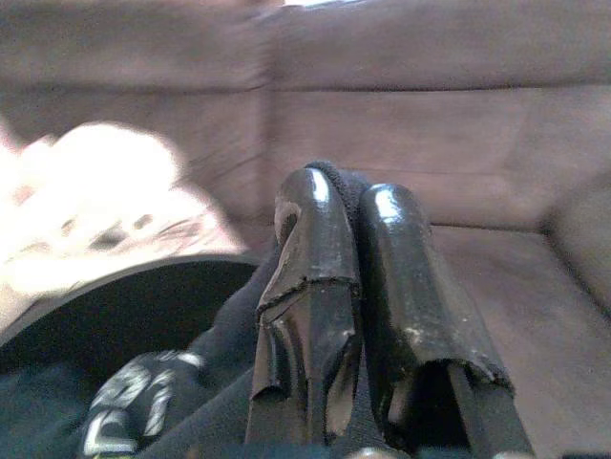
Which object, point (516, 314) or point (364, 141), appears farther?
point (364, 141)

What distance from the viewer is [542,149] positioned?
0.773 meters

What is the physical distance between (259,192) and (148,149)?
0.877 ft

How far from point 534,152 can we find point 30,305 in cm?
99.7

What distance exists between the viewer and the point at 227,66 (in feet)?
2.887

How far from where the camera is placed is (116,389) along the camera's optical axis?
235mm

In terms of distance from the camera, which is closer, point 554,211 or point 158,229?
point 158,229

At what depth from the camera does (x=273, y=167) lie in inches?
35.34

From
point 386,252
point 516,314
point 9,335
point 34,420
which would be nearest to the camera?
point 386,252

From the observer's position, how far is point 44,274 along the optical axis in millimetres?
645

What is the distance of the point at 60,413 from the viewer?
234 millimetres

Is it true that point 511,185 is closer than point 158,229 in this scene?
No

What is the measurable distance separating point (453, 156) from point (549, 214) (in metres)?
0.234

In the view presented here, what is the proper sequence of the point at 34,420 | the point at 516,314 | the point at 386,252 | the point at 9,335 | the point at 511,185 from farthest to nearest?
the point at 511,185 > the point at 516,314 > the point at 9,335 > the point at 34,420 > the point at 386,252

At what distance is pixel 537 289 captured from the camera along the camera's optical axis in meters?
0.656

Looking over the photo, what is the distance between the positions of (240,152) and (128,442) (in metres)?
0.761

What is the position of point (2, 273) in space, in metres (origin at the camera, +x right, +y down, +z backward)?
(-0.508, 0.078, -0.645)

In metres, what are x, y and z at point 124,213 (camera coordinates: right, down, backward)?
(-0.299, -0.022, -0.637)

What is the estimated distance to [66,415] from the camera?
23.2 centimetres

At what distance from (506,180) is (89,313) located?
774 mm

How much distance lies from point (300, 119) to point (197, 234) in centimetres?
36.0

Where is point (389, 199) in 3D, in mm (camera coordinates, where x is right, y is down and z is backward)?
(18, -6, -83)

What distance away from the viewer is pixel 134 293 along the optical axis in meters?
0.342
